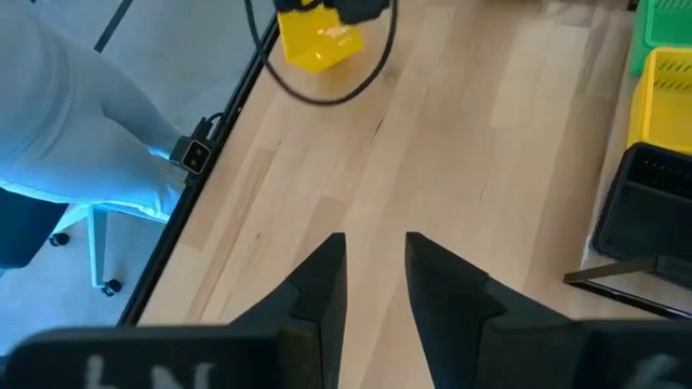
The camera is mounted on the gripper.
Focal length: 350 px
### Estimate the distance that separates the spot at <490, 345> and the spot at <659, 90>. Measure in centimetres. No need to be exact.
I'd say 50 cm.

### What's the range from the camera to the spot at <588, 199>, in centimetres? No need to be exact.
The spot at <588, 199> sits about 43 cm away.

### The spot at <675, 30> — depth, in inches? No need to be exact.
Roughly 16 in from the viewpoint.

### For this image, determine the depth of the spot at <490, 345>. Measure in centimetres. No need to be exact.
Roughly 6 cm from the viewpoint.

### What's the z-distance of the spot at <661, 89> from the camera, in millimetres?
Roughly 399 mm from the viewpoint.

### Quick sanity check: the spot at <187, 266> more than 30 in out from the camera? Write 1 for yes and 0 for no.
0

